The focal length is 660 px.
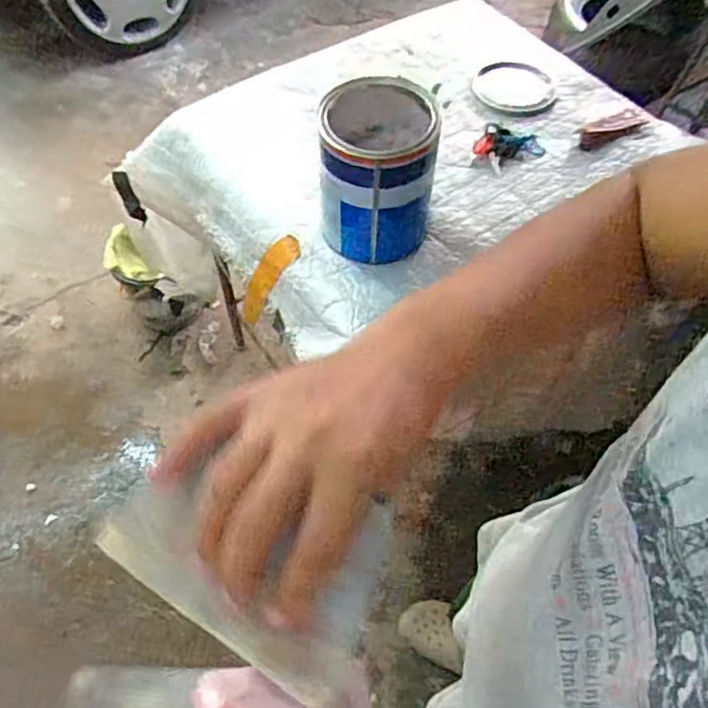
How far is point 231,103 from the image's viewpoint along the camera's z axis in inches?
48.11

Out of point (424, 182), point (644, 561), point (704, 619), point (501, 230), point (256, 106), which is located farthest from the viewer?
point (256, 106)

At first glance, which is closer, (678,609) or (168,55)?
(678,609)

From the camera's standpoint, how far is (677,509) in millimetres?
311

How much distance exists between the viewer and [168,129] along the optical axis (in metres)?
1.205

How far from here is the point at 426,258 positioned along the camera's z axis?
100.2 centimetres

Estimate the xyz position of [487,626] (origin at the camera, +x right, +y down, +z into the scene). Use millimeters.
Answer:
(89, 183, 449)

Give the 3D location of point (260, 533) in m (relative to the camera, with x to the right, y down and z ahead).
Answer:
(-0.042, 0.080, 0.292)

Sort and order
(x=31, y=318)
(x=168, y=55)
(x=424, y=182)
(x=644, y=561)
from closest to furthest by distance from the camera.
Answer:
(x=644, y=561) → (x=424, y=182) → (x=31, y=318) → (x=168, y=55)

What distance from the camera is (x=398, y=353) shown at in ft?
1.125

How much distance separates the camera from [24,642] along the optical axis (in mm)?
1415

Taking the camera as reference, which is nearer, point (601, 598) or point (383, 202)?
point (601, 598)

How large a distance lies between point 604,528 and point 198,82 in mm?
2714

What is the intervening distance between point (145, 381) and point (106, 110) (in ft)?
4.037

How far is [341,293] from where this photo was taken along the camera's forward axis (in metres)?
0.987

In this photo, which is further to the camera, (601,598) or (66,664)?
(66,664)

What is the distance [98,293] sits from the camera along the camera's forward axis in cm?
197.3

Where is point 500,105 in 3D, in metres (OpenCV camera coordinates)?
(0.274, -0.469, 1.268)

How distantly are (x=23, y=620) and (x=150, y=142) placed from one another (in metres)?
1.063

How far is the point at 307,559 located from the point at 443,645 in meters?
1.221

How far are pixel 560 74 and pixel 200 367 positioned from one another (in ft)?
3.682

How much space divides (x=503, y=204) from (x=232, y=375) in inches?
38.88

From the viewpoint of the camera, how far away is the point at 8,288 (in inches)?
74.36
